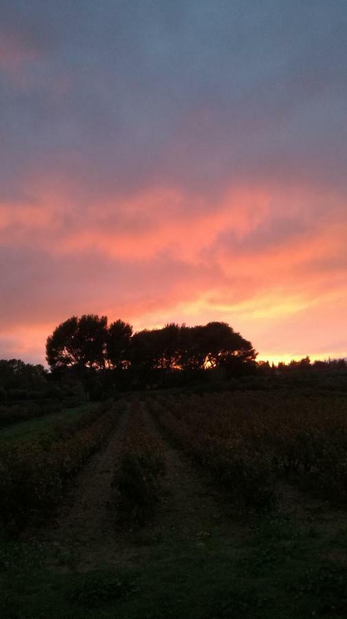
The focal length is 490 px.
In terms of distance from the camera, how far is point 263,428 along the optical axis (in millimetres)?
14789

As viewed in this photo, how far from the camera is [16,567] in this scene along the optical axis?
703cm

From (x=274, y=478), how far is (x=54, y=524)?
4.42 meters

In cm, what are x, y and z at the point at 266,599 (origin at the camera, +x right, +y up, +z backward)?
(102, -318, -536)

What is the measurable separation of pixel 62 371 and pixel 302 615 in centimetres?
7694

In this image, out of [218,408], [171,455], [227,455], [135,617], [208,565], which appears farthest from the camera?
[218,408]

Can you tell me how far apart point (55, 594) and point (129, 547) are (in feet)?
7.12

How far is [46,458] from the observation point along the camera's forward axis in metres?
10.3

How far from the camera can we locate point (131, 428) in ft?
79.7

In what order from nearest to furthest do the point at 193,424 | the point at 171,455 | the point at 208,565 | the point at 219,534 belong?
the point at 208,565, the point at 219,534, the point at 171,455, the point at 193,424

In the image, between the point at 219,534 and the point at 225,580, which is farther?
the point at 219,534

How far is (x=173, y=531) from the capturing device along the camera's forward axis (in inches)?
342

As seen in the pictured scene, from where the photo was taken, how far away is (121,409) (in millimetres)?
44969

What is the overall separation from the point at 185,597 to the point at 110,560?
2.08 metres

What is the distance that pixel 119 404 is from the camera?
5334 cm

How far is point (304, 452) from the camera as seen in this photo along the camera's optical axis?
38.1 ft

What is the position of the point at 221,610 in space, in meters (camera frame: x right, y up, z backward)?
(0.51, -3.20, -5.19)

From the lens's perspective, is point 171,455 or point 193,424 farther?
point 193,424

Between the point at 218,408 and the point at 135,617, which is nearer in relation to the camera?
the point at 135,617

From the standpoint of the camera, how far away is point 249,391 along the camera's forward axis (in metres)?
56.9

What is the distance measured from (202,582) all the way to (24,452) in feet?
21.1

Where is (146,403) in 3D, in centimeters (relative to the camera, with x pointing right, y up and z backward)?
(-300, -1023, -5322)

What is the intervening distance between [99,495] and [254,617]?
7310 mm
